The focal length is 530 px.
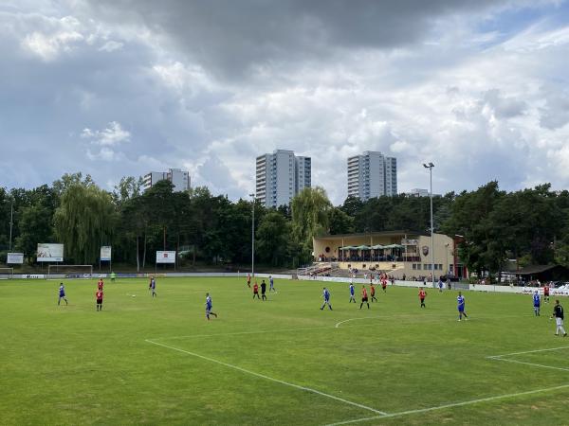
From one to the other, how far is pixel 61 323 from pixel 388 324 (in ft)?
60.3

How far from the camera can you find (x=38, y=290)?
198 feet

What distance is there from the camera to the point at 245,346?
22438 millimetres

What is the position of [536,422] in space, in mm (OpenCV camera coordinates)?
(5868, 4896, 12469)

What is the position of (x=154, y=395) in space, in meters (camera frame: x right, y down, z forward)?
(-3.56, 4.99, 14.61)

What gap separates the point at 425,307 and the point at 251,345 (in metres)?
22.6

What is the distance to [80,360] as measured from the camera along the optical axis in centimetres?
1933

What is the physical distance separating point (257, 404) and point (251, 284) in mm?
62072

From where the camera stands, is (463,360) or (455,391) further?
(463,360)

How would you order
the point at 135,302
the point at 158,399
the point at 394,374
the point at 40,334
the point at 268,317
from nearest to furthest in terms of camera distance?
the point at 158,399, the point at 394,374, the point at 40,334, the point at 268,317, the point at 135,302

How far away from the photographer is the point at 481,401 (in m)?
14.2

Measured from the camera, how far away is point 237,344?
2311 cm

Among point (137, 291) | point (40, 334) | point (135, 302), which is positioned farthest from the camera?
point (137, 291)

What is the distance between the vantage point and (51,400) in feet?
45.9

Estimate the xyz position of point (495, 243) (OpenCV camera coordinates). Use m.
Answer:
(29.38, 4.29, 74.50)

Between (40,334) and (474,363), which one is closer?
(474,363)

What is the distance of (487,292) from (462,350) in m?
44.7

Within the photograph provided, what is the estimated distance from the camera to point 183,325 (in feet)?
96.4

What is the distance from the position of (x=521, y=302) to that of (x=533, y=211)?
33.9 m

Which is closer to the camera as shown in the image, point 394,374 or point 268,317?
point 394,374

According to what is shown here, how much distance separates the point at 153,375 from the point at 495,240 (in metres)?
67.2

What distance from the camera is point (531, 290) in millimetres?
59031

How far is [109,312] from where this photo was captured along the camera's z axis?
117ft
